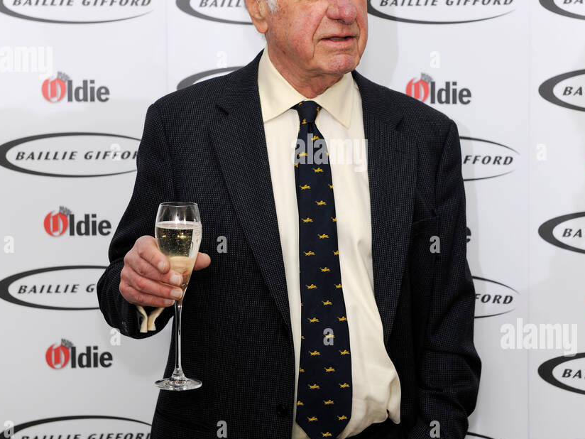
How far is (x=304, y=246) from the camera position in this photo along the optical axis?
2375mm

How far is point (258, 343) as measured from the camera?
2.39 metres

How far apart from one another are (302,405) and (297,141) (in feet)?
2.56

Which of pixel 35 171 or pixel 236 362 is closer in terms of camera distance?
pixel 236 362

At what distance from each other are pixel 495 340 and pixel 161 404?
1.36m

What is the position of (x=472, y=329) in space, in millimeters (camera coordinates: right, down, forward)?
(564, 343, 2552)

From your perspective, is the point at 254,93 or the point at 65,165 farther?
the point at 65,165

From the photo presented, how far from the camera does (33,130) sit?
315cm

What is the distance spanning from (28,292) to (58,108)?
712 mm

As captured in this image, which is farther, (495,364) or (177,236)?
(495,364)

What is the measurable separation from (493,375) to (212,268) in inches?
53.0

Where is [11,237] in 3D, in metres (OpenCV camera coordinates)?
(-1.07, 0.07, 3.17)

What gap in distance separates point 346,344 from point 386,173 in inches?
20.6

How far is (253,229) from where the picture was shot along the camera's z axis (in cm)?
236

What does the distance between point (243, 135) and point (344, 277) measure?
52cm

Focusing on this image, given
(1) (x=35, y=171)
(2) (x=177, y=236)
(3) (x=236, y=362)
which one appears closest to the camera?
(2) (x=177, y=236)

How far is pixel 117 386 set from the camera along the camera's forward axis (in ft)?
10.6

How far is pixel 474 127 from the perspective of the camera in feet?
10.3

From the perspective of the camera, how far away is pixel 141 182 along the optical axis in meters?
2.47

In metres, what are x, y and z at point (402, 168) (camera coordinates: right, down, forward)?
(0.34, -0.16, 2.48)

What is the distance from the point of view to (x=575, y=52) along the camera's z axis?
3.08 m

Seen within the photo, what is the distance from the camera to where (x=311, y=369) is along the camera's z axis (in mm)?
2349

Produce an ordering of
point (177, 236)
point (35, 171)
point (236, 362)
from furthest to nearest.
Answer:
point (35, 171) → point (236, 362) → point (177, 236)
